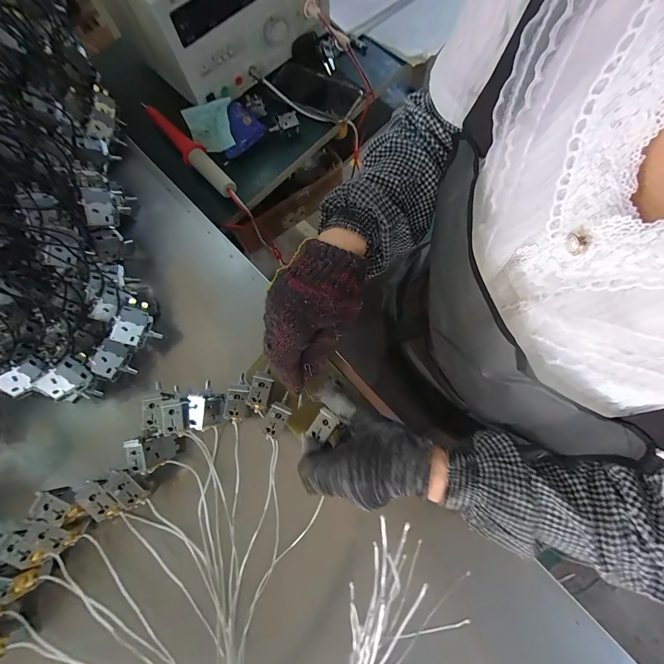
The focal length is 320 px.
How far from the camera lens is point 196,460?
16.27 inches

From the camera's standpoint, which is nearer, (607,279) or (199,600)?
(607,279)

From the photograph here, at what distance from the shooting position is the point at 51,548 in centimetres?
32.8

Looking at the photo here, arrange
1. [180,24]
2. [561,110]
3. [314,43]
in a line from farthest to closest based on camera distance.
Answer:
1. [314,43]
2. [180,24]
3. [561,110]

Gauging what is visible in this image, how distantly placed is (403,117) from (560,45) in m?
0.18

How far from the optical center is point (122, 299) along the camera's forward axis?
40.1 cm

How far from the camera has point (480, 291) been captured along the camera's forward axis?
210mm

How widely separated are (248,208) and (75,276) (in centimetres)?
28.2

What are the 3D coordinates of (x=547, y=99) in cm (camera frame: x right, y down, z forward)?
(11.9, -12.8, 17.4)

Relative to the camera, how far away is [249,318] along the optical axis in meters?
0.78

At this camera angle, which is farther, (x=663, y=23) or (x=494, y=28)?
(x=494, y=28)

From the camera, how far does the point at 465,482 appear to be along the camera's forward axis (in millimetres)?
281

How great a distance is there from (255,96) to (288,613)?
820mm

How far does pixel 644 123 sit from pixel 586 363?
0.409ft

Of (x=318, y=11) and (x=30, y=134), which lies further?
(x=318, y=11)

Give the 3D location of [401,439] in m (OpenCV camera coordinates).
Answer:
(0.067, 0.103, 0.303)

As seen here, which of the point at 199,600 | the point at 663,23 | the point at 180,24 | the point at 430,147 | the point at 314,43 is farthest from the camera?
the point at 314,43

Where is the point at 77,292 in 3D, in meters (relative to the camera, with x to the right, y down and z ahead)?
(-0.331, -0.051, 0.412)

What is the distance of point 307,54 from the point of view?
0.61 metres

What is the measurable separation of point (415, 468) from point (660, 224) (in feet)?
0.79

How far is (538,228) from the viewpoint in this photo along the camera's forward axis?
194mm

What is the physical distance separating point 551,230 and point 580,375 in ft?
0.29

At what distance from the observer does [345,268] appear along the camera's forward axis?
0.921ft
